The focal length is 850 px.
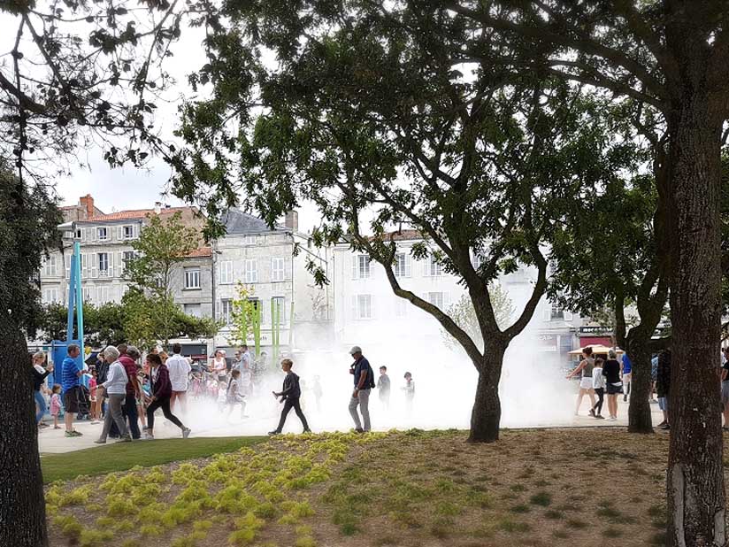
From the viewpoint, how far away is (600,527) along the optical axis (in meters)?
7.64

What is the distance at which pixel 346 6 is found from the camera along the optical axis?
9.90m

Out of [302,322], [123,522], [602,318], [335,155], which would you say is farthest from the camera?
[302,322]

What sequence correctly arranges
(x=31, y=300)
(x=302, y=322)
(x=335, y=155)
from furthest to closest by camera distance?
(x=302, y=322)
(x=31, y=300)
(x=335, y=155)

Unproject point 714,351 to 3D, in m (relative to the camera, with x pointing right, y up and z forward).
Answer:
(2.58, -0.58, 6.25)

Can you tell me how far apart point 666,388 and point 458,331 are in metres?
4.59

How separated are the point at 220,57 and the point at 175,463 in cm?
556

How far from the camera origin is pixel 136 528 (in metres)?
7.79

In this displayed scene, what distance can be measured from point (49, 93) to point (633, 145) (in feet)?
27.4

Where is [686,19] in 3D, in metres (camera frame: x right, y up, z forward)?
(2.61, 2.05, 6.86)

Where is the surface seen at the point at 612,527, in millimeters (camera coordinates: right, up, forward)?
(2226, -2274, 7601)

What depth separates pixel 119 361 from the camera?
49.8 ft

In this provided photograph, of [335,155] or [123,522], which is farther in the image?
[335,155]

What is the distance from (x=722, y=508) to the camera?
20.8 ft

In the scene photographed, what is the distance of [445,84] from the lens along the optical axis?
35.8 ft

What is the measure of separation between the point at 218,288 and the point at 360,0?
5740 cm

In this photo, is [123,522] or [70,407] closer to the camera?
[123,522]

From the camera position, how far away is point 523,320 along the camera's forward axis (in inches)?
551

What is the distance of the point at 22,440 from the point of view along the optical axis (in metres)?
6.27

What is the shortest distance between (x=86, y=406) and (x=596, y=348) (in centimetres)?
2832

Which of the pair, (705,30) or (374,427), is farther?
(374,427)

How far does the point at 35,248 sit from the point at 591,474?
3244 centimetres

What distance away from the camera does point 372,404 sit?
2763 cm
